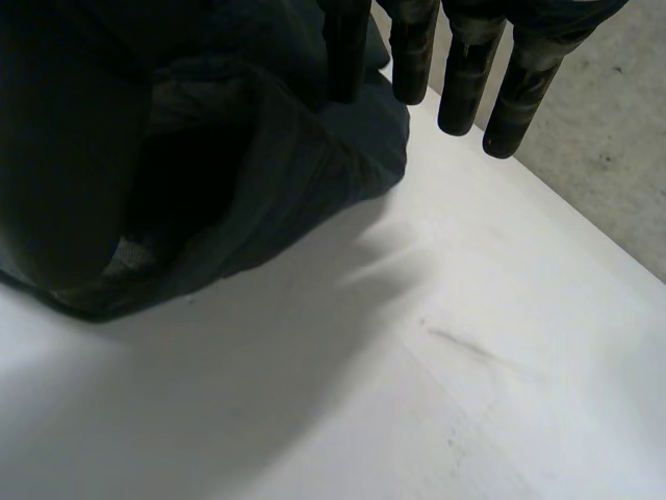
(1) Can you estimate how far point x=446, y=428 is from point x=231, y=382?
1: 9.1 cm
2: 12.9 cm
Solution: 1
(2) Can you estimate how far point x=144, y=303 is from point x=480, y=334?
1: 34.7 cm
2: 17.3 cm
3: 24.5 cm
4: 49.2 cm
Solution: 2
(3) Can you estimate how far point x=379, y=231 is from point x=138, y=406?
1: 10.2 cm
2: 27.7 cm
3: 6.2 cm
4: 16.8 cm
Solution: 4
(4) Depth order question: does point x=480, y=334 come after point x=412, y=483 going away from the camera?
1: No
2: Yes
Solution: 2
